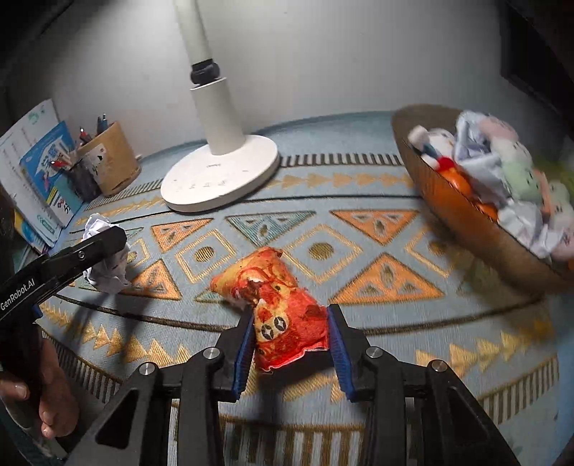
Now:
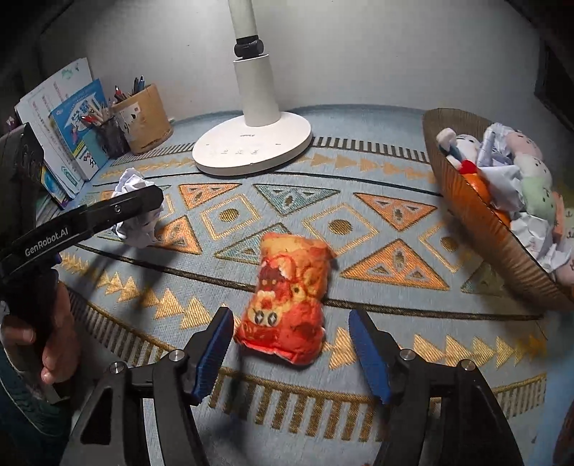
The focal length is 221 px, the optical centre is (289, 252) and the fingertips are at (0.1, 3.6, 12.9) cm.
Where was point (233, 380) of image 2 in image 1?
[235, 426]
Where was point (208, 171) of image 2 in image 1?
[179, 208]
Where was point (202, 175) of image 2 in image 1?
[173, 213]
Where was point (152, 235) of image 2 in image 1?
[123, 279]
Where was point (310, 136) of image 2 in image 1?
[277, 157]
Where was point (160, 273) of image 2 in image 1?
[143, 323]
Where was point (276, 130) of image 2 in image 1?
[242, 155]
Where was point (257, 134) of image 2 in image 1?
[223, 163]
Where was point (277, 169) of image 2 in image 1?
[248, 197]
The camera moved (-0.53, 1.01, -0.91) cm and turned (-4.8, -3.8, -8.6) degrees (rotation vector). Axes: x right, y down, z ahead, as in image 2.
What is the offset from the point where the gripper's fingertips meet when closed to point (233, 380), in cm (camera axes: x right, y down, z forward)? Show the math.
Match in image 1: (235, 426)
Lens distortion: too large to triangulate
Depth ≈ 12.0 cm
Right of the camera ≈ -3.6 cm
Down from the camera ≈ 8.1 cm
From the fingertips = (right, down, depth) − fingertips = (-3.6, 8.1, 12.0) − (0.1, 3.6, 12.9) = (-3.7, 4.5, -0.9) cm
Between the fingers? no
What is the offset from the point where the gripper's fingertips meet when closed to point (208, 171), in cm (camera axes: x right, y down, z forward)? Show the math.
Match in image 1: (179, 208)
Lens distortion: too large to triangulate
Depth ≈ 23.1 cm
Right of the camera ≈ -9.3 cm
Down from the camera ≈ -9.4 cm
From the fingertips = (right, down, depth) − fingertips = (-9.3, -9.4, 23.1) − (0.1, 3.6, 12.9) = (-9.4, -13.0, 10.2) cm
Between the fingers? no
